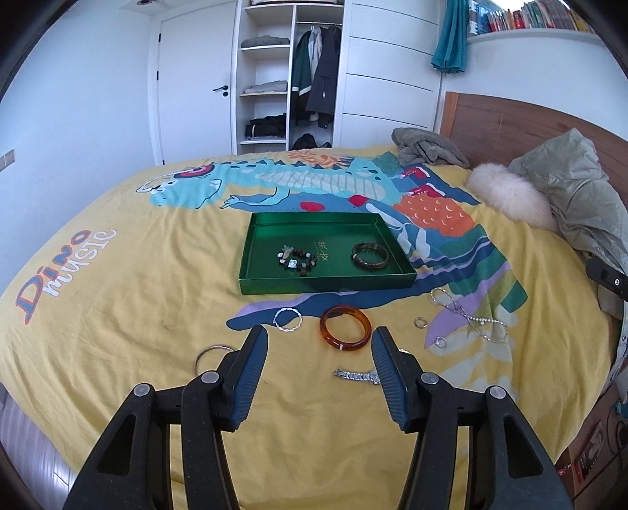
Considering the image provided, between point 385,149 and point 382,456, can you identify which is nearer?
point 382,456

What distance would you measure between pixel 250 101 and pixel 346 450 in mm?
2192

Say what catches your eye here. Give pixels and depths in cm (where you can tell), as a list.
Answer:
- bed (118, 314): 30.6 cm
- pale green coat (577, 188)
- beaded bracelet (297, 261)
- sparkling chain (482, 320)
- silver watch band (357, 376)
- amber bangle (345, 328)

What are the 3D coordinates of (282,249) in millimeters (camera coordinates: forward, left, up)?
(470, 73, 35)

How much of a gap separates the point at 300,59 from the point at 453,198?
4.888 ft

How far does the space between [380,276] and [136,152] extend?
8.403 feet

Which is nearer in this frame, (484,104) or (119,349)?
(119,349)

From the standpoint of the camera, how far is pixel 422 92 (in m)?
1.27

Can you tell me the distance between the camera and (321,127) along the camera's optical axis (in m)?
1.72

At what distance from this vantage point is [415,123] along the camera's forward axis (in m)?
1.42

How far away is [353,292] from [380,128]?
1518 millimetres

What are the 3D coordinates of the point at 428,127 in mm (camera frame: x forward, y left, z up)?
(1434, -805, 1030)

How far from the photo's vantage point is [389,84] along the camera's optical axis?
1251 mm

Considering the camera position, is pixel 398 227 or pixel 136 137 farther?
pixel 136 137

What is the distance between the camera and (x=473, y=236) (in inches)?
18.84

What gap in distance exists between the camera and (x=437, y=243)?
19.94 inches

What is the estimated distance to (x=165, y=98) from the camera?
1.60 metres

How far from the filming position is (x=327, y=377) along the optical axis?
11.19 inches
